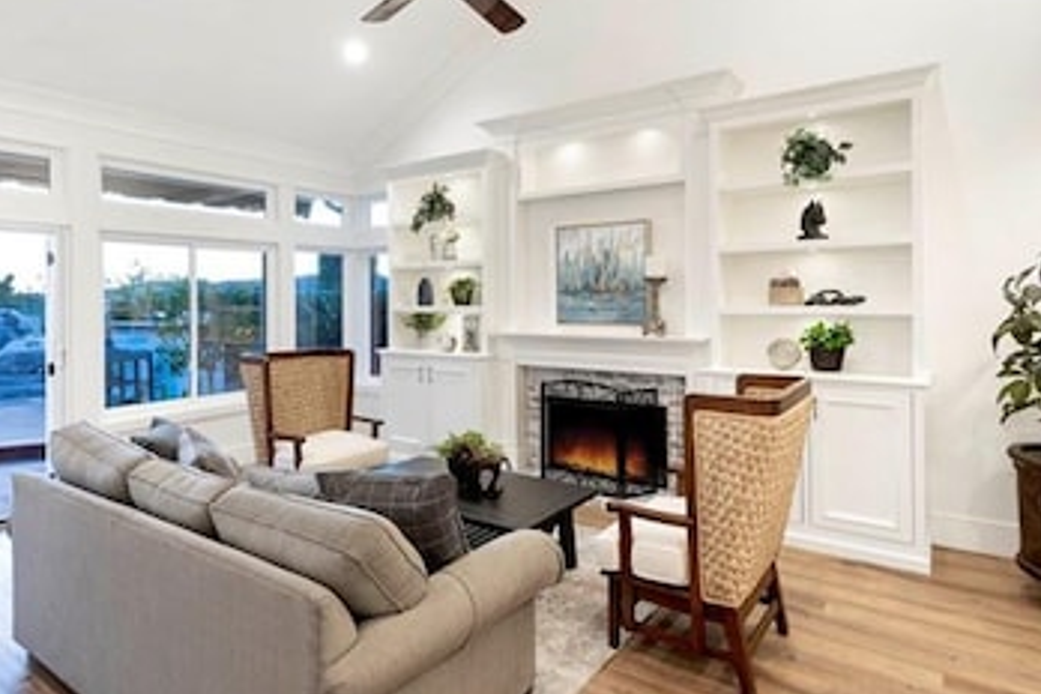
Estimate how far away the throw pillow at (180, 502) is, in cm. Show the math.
Edge pixels: (128, 475), (211, 507)
True size ≈ 29.2 cm
Apparent size = √((211 - 128)² + (507 - 475)²) = 89 px
Focal length ≈ 670 px
Distance from the camera = focal length · true size / apparent size = 670 · 29.2 / 89 = 219.8 cm
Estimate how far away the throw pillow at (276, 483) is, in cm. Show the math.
Edge pixels: (241, 475), (319, 486)
True size ≈ 28.8 cm
Apparent size = √((319 - 241)² + (486 - 475)²) = 79 px
Distance from the camera = focal length · true size / apparent size = 670 · 28.8 / 79 = 244.3 cm
